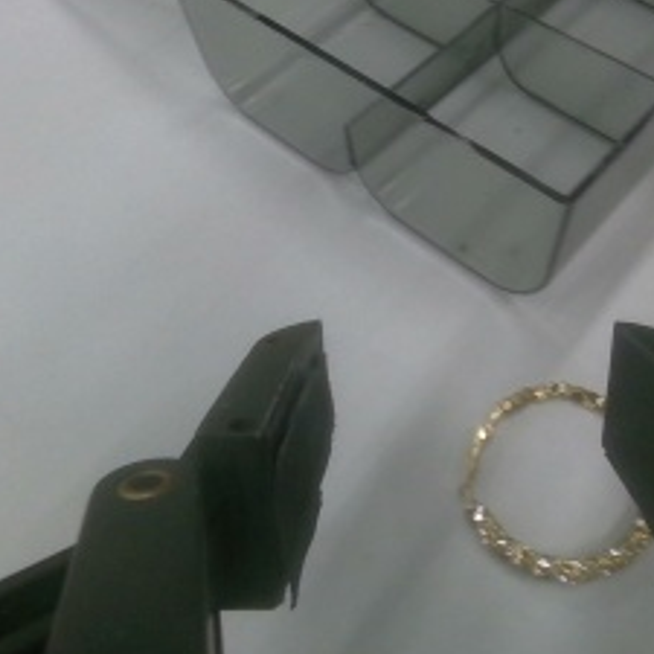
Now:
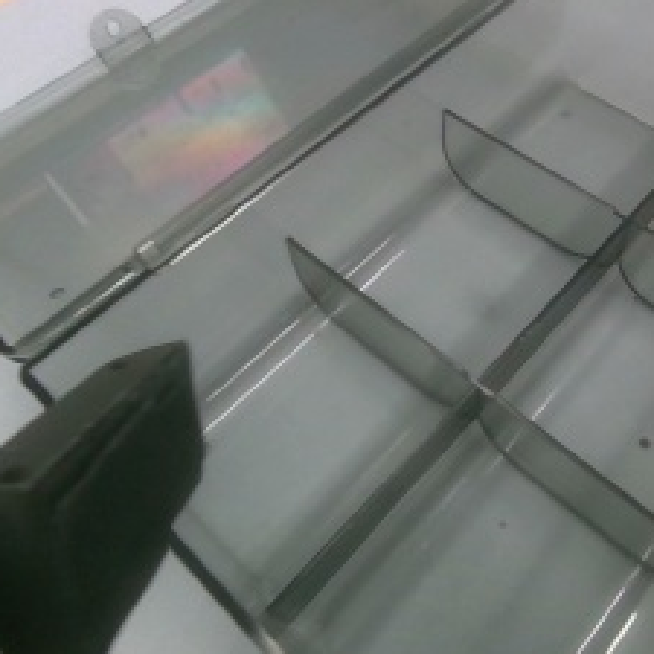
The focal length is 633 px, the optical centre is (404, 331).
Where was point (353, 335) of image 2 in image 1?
[394, 22]
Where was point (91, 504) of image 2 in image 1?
on the gripper
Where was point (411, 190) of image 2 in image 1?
out of view
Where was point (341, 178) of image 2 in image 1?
out of view
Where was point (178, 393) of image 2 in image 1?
on the gripper
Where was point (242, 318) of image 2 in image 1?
[304, 13]
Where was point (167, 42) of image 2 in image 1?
out of view
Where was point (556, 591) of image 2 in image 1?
[559, 167]
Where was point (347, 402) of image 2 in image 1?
[392, 62]
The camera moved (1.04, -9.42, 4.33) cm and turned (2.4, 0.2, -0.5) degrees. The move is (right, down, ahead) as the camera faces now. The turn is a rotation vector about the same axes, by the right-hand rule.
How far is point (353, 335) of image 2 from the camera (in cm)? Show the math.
In image 1: (394, 22)
Lens distortion: small
Corrected for the turn = (394, 22) rotated by (-2.4, -0.2, 0.5) degrees = (395, 54)
Shift in y = 54 − 335 = -281 px
Pixels from centre = 54 − 331 = -277 px
Depth = (focal length × move down − pixels from centre × move ahead) / shift = (633 × (-9.42) − (-277) × 4.33) / (-281) = (-5962.86 − (-1199.41)) / (-281) = -4763.45 / (-281) = 17.0 cm
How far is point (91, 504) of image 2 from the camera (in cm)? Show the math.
In image 1: it moves with the camera, so can't triangulate
Depth ≈ 6.0 cm
